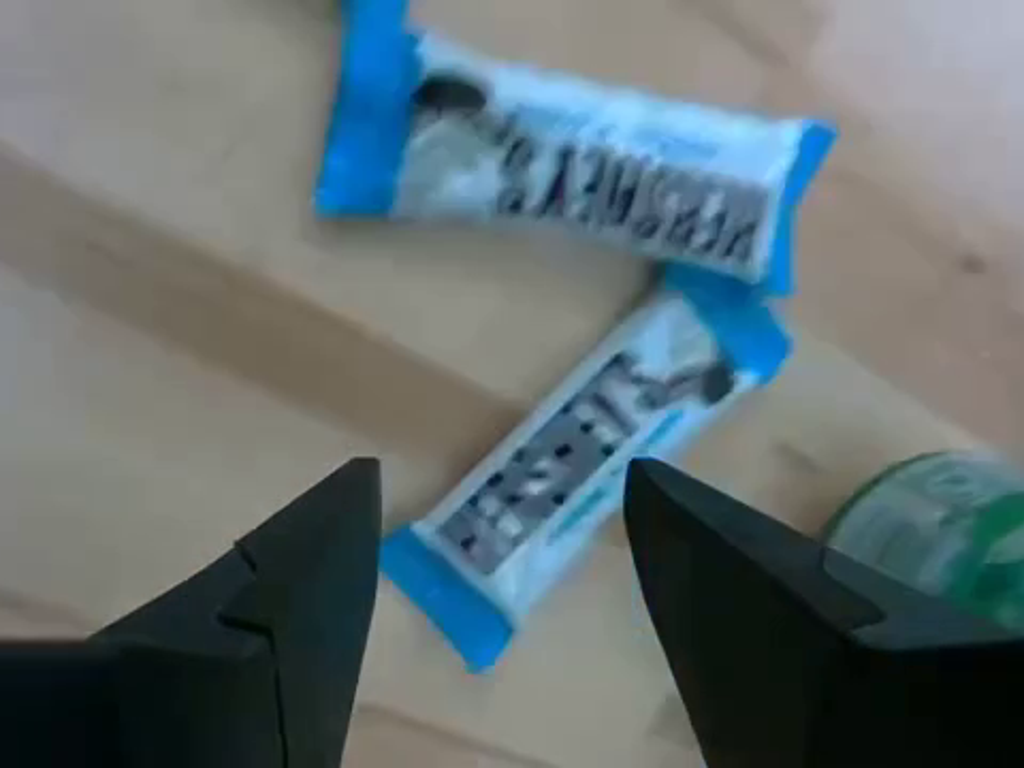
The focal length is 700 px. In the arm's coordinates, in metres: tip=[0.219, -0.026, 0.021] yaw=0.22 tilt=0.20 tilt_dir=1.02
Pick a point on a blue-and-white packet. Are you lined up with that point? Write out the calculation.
Blue-and-white packet: at (579, 481)
Going straight down, the gripper lands at: (493, 444)
Offset right in the picture: about 0.017 m
Offset up in the picture: about -0.007 m
Picture right, in the arm's axes = (cos(yaw), sin(yaw)) = (cos(0.22), sin(0.22)) = (0.976, 0.218)
Picture up, in the arm's axes = (-sin(yaw), cos(yaw)) = (-0.218, 0.976)
Move = offset right * picture right + offset up * picture up = 0.017 * (0.976, 0.218) + (-0.007) * (-0.218, 0.976) = (0.018, -0.003) m
Goal = tip + move = (0.219, -0.026) + (0.018, -0.003) = (0.237, -0.029) m
Length of the move = sqrt(0.018^2 + (-0.003)^2) = 0.018 m
Lined up (within 0.02 m)? 0.018 < 0.02, so yes
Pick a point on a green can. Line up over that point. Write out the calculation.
Green can: at (984, 532)
Going straight down, the gripper lands at: (493, 444)
Offset right in the picture: about 0.089 m
Offset up in the picture: about -0.014 m
Picture right, in the arm's axes = (cos(yaw), sin(yaw)) = (cos(0.22), sin(0.22)) = (0.976, 0.218)
Picture up, in the arm's axes = (-sin(yaw), cos(yaw)) = (-0.218, 0.976)
Move = offset right * picture right + offset up * picture up = 0.089 * (0.976, 0.218) + (-0.014) * (-0.218, 0.976) = (0.090, 0.006) m
Goal = tip + move = (0.219, -0.026) + (0.090, 0.006) = (0.309, -0.020) m
Length of the move = sqrt(0.090^2 + 0.006^2) = 0.090 m
Already lined up (within 0.02 m)? 0.090 >= 0.02, so no
